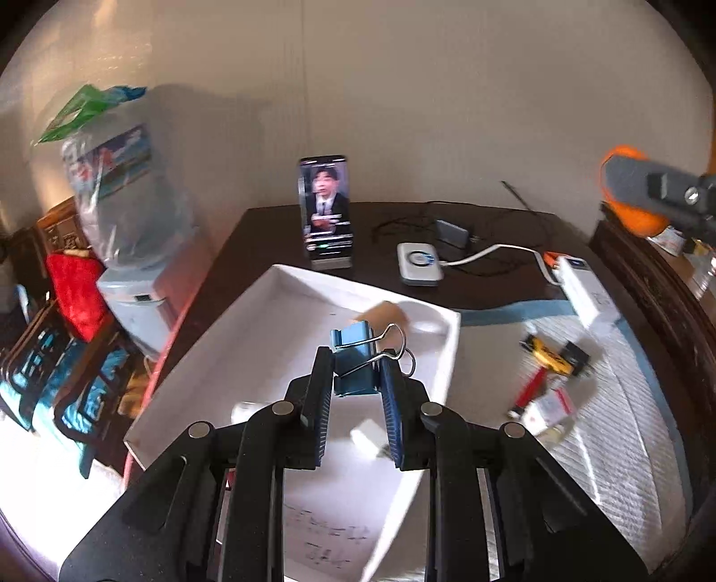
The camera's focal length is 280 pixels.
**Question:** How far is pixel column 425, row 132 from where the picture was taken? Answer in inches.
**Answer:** 21.4 in.

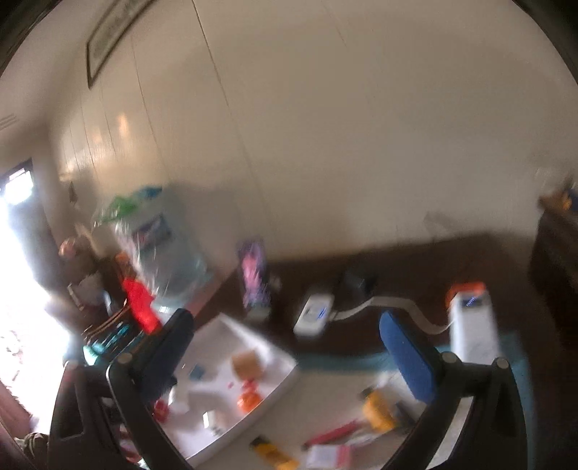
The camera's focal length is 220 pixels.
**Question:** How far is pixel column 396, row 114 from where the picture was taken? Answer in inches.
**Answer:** 17.5 in.

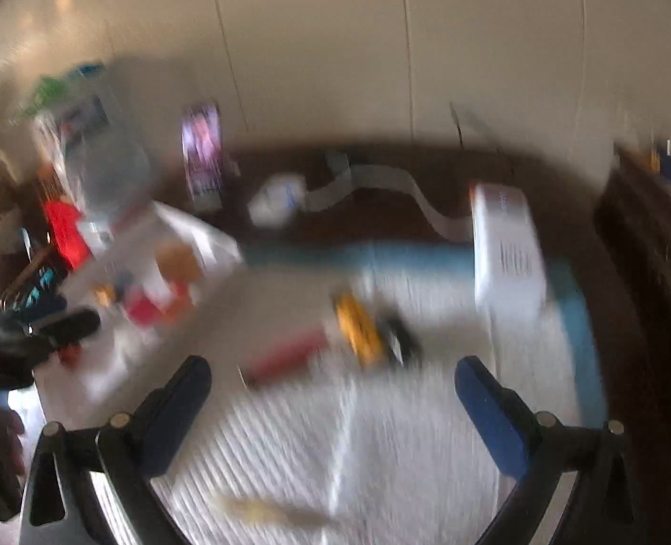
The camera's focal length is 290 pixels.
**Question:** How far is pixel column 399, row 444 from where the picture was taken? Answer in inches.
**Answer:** 7.2 in.

